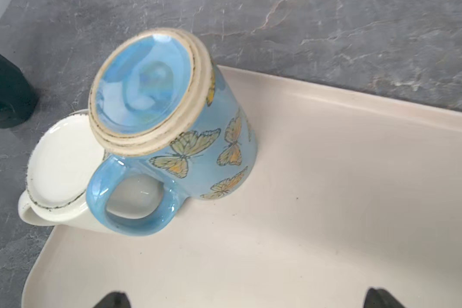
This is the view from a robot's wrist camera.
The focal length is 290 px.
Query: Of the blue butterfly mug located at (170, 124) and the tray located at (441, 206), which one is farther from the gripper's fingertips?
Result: The tray
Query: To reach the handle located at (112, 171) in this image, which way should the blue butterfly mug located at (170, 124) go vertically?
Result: Down
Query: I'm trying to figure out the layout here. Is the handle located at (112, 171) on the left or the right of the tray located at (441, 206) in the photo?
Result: Left
